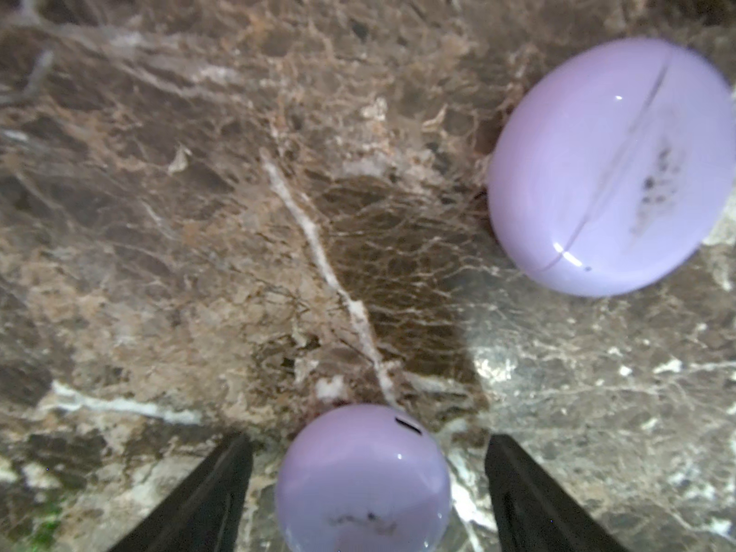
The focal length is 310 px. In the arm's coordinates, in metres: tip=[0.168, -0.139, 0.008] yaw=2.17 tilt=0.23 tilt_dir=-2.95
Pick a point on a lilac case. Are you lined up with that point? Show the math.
Lilac case: at (360, 482)
Going straight down, the gripper lands at: (368, 450)
Offset right in the picture ≈ -0.004 m
Offset up in the picture ≈ 0.007 m (as if seen from straight overhead; perspective puts the point's pixel below the landing spot)
Picture right, in the arm's axes = (cos(yaw), sin(yaw)) = (cos(2.17), sin(2.17)) = (-0.564, 0.826)
Picture up, in the arm's axes = (-sin(yaw), cos(yaw)) = (-0.826, -0.564)
Move = offset right × picture right + offset up × picture up = -0.004 × (-0.564, 0.826) + 0.007 × (-0.826, -0.564) = (-0.004, -0.007) m
Target = tip + move = (0.168, -0.139) + (-0.004, -0.007) = (0.164, -0.146) m
Length of the move = √((-0.004)² + (-0.007)²) = 0.008 m
Lined up (within 0.02 m)? 0.008 < 0.02, so yes
